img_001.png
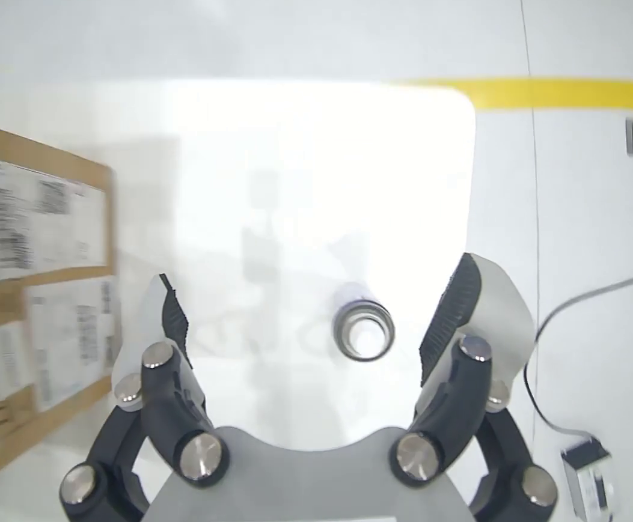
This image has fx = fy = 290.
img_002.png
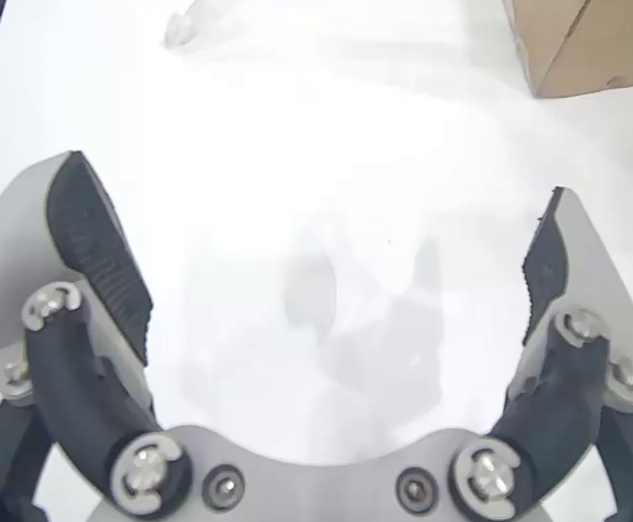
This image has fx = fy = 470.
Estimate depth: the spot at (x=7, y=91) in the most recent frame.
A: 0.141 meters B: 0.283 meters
B
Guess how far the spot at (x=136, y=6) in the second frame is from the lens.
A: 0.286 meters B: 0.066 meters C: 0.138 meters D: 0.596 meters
A
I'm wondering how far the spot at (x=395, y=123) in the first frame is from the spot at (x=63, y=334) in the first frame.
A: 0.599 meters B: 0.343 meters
B
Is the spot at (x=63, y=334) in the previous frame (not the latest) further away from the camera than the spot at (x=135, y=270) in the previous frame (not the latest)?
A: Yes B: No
B
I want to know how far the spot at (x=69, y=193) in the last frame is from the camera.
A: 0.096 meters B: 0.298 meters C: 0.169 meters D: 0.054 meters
A
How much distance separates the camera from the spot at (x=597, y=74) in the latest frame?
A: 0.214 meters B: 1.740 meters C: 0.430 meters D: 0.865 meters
A
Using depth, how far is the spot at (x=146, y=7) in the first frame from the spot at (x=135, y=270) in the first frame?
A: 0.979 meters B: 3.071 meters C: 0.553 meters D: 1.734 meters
A
